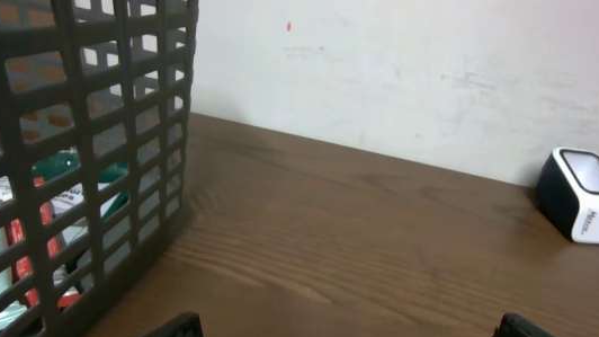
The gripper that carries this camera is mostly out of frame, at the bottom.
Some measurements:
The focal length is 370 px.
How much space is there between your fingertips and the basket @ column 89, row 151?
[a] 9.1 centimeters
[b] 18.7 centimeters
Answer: b
